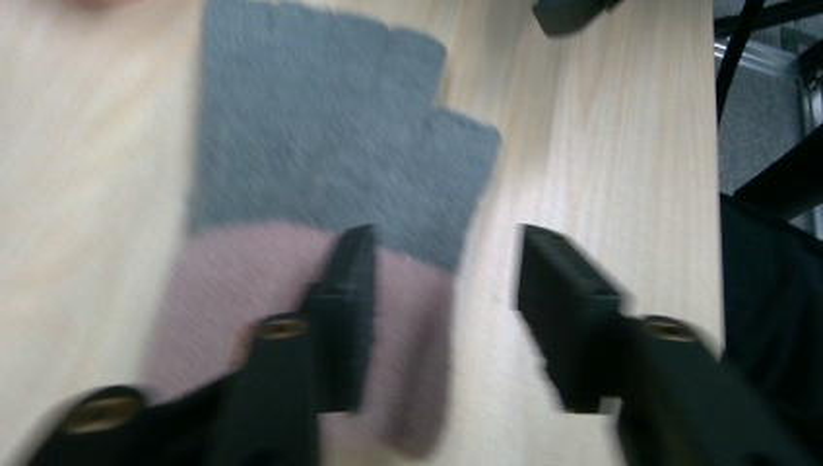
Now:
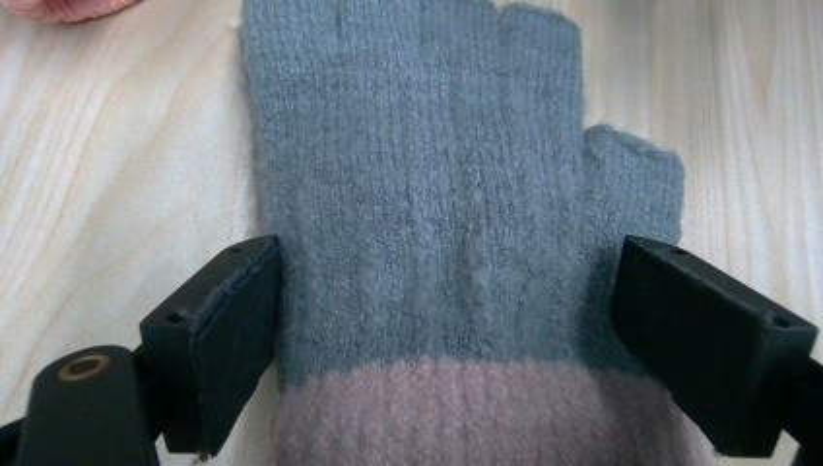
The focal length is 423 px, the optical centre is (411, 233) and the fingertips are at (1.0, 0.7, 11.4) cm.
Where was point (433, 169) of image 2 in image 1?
[312, 121]
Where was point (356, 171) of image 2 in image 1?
[263, 117]
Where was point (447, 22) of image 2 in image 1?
[347, 34]
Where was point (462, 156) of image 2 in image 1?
[334, 114]
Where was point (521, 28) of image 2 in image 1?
[402, 44]
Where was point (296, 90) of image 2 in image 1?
[233, 61]
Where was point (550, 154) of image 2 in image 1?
[398, 119]
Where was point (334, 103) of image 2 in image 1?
[259, 74]
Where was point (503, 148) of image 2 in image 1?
[364, 111]
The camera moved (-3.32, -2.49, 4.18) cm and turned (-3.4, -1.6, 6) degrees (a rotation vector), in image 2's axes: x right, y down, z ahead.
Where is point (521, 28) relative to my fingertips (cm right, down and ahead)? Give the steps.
Same point in image 1: (402, 44)
Lens distortion: small
With the camera's turn undone = (402, 44) rotated by (3.4, 1.6, -6) degrees = (392, 15)
Disparity in x = 392 - 521 = -129 px
Pixels from centre = 392 - 411 = -19 px
Depth = (focal length * move right - pixels from centre * move ahead) / disparity = (423 * (-3.32) - (-19) * 4.18) / (-129) = (-1404.36 - (-79.42)) / (-129) = -1324.94 / (-129) = 10.3 cm
Right of the camera = (x - centre x) * depth / focal length = (521 - 411) * 10.3 / 423 = 2.7 cm
Down from the camera = (y - centre y) * depth / focal length = (28 - 233) * 10.3 / 423 = -5.0 cm
From the fingertips = (right, down, depth) - fingertips = (2.7, -5.0, 10.3) - (1.0, 0.7, 11.4) = (1.7, -5.7, -1.1) cm
Between the fingers? no
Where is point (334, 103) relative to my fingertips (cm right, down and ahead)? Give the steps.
Same point in image 1: (259, 74)
Lens distortion: small
With the camera's turn undone = (259, 74) rotated by (3.4, 1.6, -6) degrees = (252, 63)
Disparity in x = 252 - 334 = -82 px
Pixels from centre = 252 - 411 = -159 px
Depth = (focal length * move right - pixels from centre * move ahead) / disparity = (423 * (-3.32) - (-159) * 4.18) / (-82) = (-1404.36 - (-664.62)) / (-82) = -739.74 / (-82) = 9.0 cm
Right of the camera = (x - centre x) * depth / focal length = (334 - 411) * 9.0 / 423 = -1.6 cm
Down from the camera = (y - centre y) * depth / focal length = (103 - 233) * 9.0 / 423 = -2.8 cm
From the fingertips = (right, down, depth) - fingertips = (-1.6, -2.8, 9.0) - (1.0, 0.7, 11.4) = (-2.6, -3.5, -2.4) cm
Between the fingers? no
